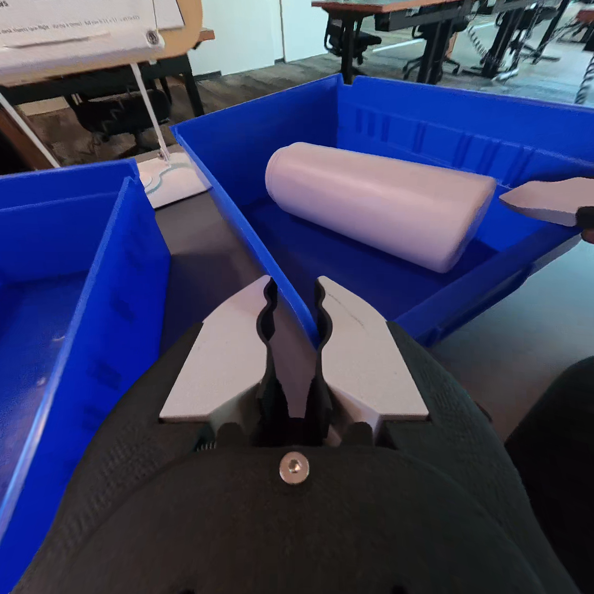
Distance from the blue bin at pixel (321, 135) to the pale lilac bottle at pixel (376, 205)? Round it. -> I get 19 centimetres.
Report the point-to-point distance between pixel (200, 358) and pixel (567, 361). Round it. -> approx 27 centimetres
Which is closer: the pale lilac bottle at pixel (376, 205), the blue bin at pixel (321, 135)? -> The pale lilac bottle, I think.
